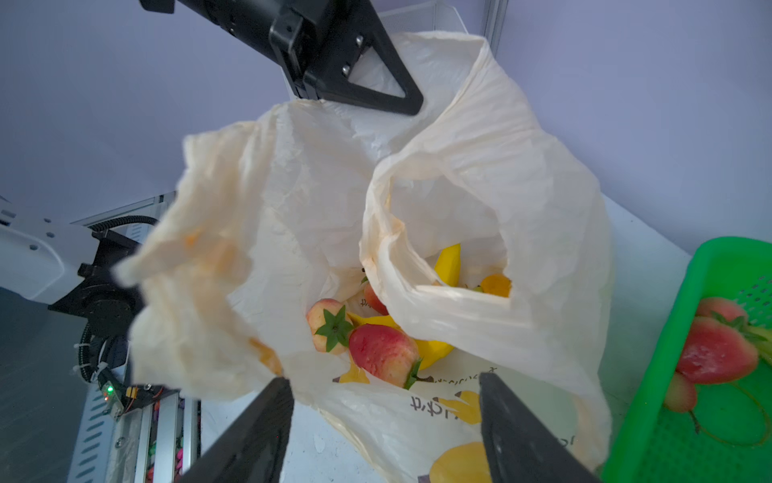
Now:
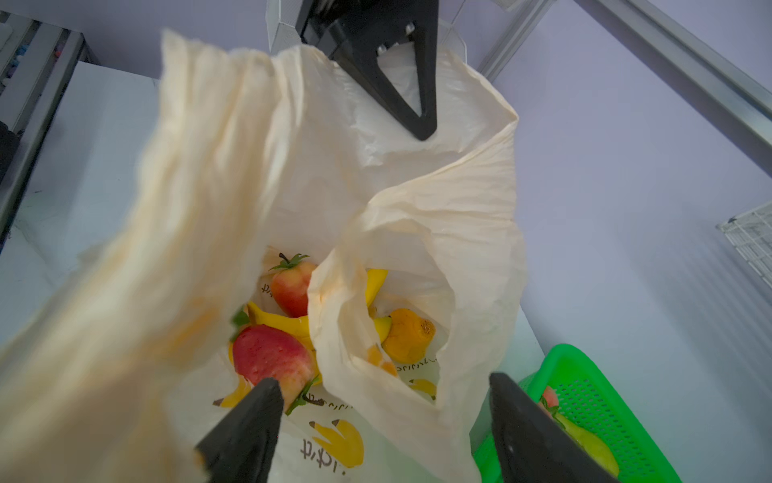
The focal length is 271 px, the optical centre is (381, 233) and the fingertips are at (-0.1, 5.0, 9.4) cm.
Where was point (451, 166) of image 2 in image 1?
[447, 110]
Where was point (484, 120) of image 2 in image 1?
[464, 63]
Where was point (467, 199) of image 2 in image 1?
[473, 127]
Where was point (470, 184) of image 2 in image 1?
[470, 114]
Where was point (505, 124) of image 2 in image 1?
[479, 51]
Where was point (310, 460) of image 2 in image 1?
[421, 411]
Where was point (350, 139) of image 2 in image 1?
[356, 147]
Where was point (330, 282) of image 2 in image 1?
[374, 241]
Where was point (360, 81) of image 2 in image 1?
[343, 101]
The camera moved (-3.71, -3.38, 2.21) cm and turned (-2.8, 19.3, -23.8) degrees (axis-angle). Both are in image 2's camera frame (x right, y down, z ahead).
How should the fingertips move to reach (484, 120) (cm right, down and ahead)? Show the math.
Match in image 1: (464, 63)
Lens distortion: small, but non-square pixels can throw off triangulation
Depth ≈ 19.1 cm
Right of the camera ≈ 7.3 cm
Down from the camera ≈ -7.5 cm
From the fingertips = (right, down, depth) - fingertips = (7.3, -7.5, 19.1) - (-0.1, 5.0, 9.4) = (7.4, -12.5, 9.7) cm
Between the fingers? no
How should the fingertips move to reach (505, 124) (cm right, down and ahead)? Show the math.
Match in image 1: (479, 51)
Lens distortion: small, but non-square pixels can throw off triangulation
Depth ≈ 18.3 cm
Right of the camera ≈ 8.4 cm
Down from the camera ≈ -6.9 cm
From the fingertips = (right, down, depth) - fingertips = (8.4, -6.9, 18.3) - (-0.1, 5.0, 9.4) = (8.5, -11.9, 8.9) cm
Between the fingers? no
